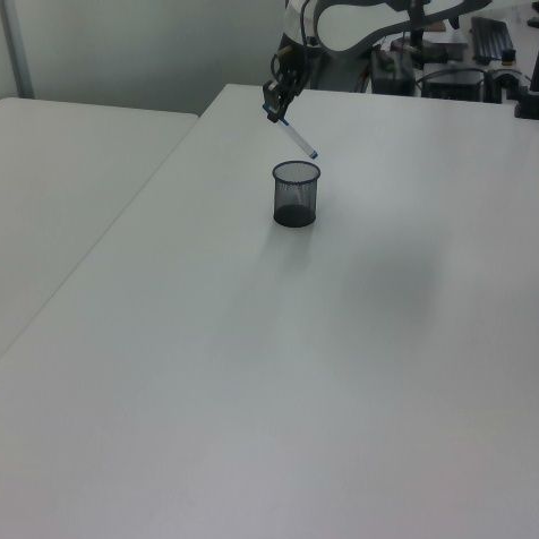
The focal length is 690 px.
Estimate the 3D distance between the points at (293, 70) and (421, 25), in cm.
28.3
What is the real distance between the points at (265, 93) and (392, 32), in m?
0.301
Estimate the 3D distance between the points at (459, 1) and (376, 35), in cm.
11.8
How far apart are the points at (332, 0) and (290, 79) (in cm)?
23.8
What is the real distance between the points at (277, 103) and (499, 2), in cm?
42.6
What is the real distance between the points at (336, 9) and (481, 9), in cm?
19.4
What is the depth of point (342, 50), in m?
1.024
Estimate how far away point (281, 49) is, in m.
1.198
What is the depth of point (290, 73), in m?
1.217
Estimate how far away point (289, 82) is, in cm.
123.6
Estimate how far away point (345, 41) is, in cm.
101.0
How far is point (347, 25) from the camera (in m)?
0.995
